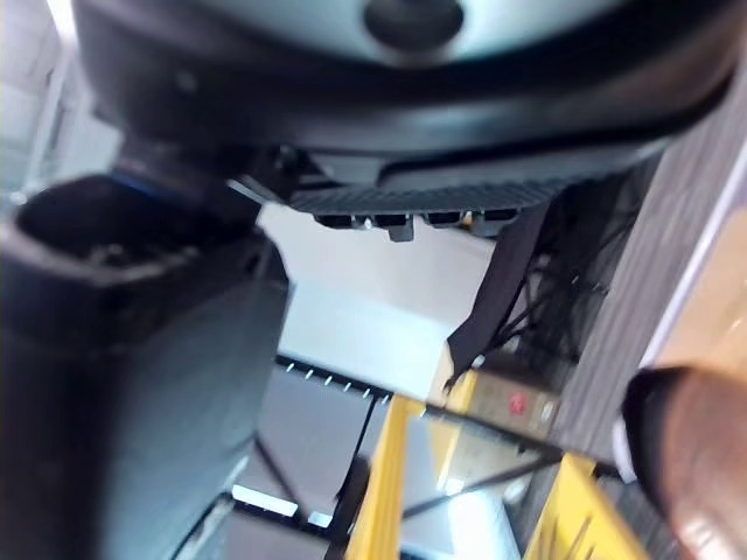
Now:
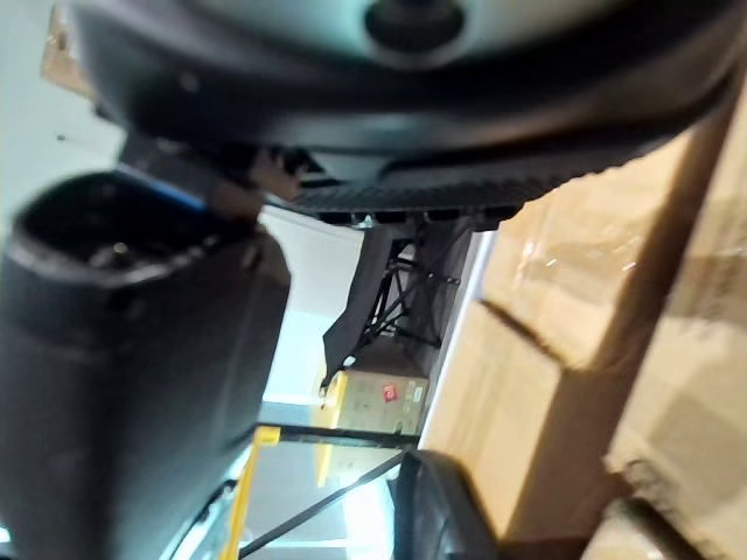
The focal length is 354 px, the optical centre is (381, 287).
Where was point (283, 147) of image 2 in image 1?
on the gripper
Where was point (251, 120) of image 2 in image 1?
on the gripper
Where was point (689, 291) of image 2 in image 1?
out of view
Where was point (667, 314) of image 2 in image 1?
out of view
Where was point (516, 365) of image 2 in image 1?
out of view
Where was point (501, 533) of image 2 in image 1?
out of view
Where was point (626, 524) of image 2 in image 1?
out of view
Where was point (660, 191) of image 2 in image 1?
out of view
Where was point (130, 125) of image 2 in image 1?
on the gripper
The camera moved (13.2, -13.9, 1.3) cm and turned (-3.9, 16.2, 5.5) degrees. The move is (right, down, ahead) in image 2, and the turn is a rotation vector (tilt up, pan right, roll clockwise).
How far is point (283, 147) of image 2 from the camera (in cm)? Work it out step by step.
In image 1: it moves with the camera, so can't triangulate
Depth ~ 5.6 cm
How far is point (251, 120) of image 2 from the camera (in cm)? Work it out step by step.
In image 1: it moves with the camera, so can't triangulate
Depth ~ 5.1 cm
